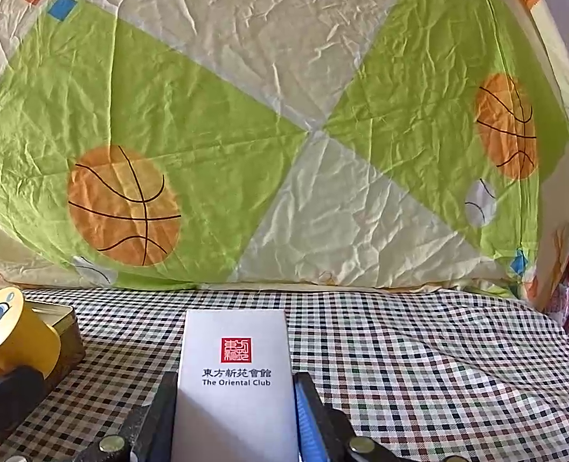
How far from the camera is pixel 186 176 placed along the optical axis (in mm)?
380

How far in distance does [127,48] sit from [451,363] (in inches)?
19.86

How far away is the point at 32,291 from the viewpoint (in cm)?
41.5

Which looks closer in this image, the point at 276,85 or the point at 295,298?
the point at 276,85

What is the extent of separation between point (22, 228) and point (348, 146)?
0.464 metres

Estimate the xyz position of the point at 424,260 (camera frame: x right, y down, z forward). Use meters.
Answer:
(0.193, 0.033, 0.428)

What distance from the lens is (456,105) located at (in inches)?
15.41

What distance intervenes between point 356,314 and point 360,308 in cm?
1.5

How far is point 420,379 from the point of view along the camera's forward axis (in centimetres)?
26.0

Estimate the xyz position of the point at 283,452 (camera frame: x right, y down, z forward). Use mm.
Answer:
(2, 66, 84)

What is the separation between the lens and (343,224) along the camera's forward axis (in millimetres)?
411

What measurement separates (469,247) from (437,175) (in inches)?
4.54

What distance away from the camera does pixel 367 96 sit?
382mm

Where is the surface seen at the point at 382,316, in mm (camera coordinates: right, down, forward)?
(118, 96, 373)

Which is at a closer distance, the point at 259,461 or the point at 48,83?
the point at 259,461

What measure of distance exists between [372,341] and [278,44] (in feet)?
1.161

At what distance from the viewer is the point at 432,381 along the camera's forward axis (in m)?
0.255

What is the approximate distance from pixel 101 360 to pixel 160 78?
0.326m

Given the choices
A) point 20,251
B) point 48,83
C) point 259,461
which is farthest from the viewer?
point 20,251

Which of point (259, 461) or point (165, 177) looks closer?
point (259, 461)

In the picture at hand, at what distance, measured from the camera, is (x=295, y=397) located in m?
0.101

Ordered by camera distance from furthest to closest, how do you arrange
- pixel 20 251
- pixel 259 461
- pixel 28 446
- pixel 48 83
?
pixel 20 251, pixel 48 83, pixel 28 446, pixel 259 461

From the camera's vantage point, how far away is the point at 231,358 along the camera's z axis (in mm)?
108
